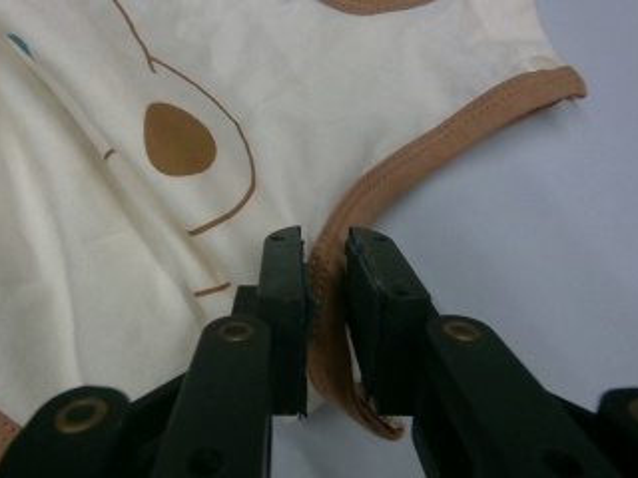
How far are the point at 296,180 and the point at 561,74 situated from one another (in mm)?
99

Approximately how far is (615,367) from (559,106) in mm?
86

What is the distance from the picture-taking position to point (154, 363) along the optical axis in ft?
0.32

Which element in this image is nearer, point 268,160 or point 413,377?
point 413,377

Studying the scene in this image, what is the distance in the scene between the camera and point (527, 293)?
0.14m

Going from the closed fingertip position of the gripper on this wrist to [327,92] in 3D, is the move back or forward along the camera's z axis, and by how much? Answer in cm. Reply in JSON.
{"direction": "forward", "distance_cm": 2.4}

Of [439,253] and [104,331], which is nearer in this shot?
[104,331]

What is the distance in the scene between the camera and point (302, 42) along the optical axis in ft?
0.47

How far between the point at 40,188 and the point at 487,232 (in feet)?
0.43

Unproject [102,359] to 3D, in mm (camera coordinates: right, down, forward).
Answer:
(-50, 28, 97)

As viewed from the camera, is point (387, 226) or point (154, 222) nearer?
point (154, 222)

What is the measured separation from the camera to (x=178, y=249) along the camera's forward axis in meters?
0.11

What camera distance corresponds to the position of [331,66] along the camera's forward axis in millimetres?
141

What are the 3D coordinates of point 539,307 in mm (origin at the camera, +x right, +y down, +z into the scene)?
(66, 21, 136)

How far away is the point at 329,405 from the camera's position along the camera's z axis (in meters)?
0.12

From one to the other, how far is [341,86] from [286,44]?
0.076ft

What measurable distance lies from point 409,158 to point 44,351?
116 mm

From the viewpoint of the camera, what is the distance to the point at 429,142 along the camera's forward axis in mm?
144

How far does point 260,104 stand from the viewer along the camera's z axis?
0.13 meters

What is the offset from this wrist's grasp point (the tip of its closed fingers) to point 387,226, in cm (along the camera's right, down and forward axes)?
(2.0, -1.2, 2.0)

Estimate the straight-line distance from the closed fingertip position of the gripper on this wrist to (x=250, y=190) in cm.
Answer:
3.0

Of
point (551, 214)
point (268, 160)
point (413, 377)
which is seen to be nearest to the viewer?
point (413, 377)

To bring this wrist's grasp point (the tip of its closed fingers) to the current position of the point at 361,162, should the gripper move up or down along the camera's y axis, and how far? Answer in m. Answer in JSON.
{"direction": "up", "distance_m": 0.032}

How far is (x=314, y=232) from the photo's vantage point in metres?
0.12

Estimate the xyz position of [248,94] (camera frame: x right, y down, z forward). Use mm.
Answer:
(-22, -44, 132)

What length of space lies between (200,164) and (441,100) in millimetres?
86

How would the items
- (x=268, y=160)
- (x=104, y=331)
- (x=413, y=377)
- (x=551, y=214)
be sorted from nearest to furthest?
(x=413, y=377), (x=104, y=331), (x=268, y=160), (x=551, y=214)
